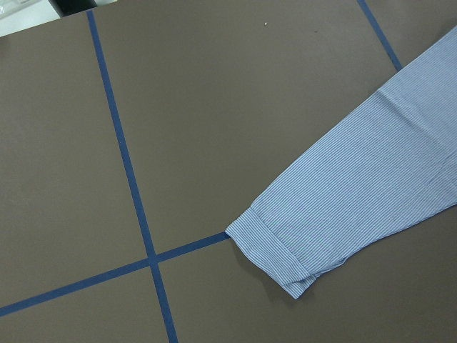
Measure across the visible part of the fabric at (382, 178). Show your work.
Physical size ≈ 15.8 cm
Endpoints: (337, 125), (419, 221)
Size in pixels = √((419 - 337)² + (221 - 125)²) = 126 px
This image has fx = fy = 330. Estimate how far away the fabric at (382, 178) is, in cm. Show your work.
Distance = focal length × physical size / size in pixels = 330 × 15.8 / 126 = 41.4 cm
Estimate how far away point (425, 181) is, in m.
0.423
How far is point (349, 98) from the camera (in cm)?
46.0
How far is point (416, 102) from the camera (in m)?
0.454
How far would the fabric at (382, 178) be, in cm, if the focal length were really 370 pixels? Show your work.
Distance = focal length × physical size / size in pixels = 370 × 15.8 / 126 = 46.4 cm
